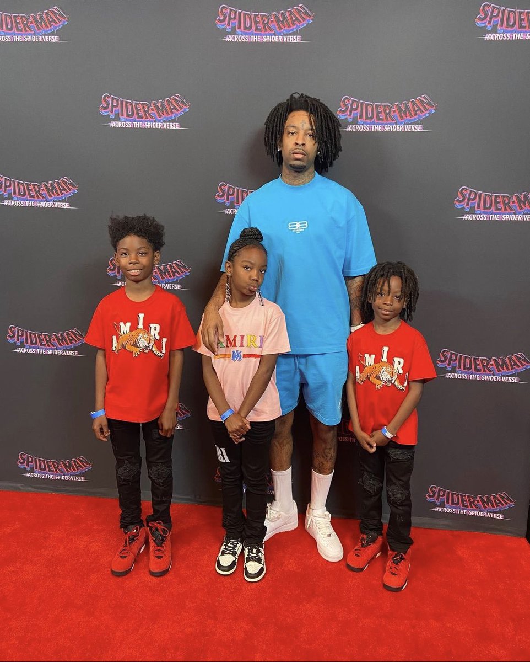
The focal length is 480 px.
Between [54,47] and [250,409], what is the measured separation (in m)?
1.98

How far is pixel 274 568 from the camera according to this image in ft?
6.94

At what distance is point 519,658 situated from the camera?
5.57 feet

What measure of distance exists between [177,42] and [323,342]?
1.56m

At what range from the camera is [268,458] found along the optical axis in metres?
2.26

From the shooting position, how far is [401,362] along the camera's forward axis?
1.96m

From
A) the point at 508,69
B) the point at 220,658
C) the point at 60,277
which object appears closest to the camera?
the point at 220,658

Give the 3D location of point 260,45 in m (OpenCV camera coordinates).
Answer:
(-0.02, -1.31, 2.21)

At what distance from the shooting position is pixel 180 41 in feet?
7.38

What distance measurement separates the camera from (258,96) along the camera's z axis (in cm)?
225

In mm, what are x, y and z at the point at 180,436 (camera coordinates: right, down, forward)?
(-459, 573, 2605)

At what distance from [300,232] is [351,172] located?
46 cm

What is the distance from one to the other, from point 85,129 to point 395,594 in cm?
256

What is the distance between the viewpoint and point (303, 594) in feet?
6.43

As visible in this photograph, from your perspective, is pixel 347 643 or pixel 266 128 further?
pixel 266 128

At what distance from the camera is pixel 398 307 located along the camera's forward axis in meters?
1.94

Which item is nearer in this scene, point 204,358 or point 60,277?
point 204,358

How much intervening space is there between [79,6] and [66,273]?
1.27m

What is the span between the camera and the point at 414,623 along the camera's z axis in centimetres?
183

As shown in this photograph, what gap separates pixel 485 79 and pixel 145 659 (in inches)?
106

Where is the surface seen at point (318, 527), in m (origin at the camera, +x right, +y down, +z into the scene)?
(0.25, 0.94, 2.29)

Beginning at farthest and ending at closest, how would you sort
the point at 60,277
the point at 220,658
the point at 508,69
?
the point at 60,277 > the point at 508,69 > the point at 220,658

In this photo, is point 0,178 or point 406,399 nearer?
point 406,399
